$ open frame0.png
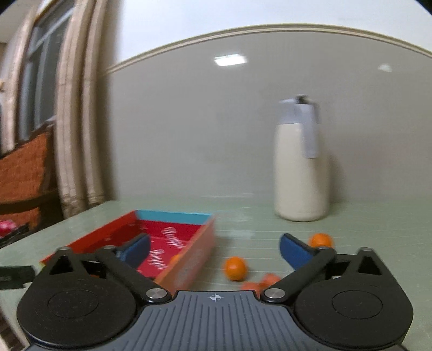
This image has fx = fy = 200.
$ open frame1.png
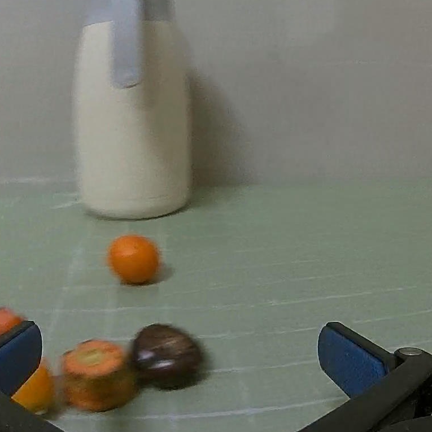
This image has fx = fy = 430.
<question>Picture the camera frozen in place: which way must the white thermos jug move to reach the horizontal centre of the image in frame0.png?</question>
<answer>left</answer>
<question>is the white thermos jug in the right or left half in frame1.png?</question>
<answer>left</answer>
